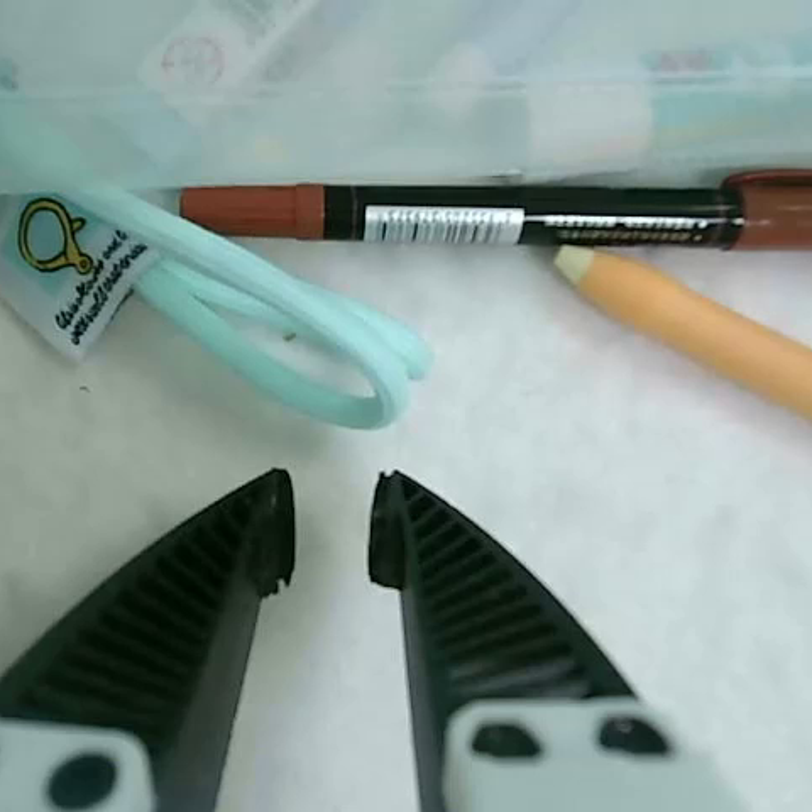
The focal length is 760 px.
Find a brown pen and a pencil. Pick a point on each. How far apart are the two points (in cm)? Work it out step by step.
Brown pen: at (508, 219), depth ≈ 17.2 cm
Pencil: at (735, 347), depth ≈ 17.5 cm
Offset across the image ≈ 6.0 cm
Depth offset = 17.5 - 17.2 = 0.3 cm
Total distance = √(offset across the image² + depth offset²) = √(6.0² + 0.3²) = 6.0 cm
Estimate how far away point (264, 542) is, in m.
0.127
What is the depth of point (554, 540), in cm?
18.1
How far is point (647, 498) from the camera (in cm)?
18.3
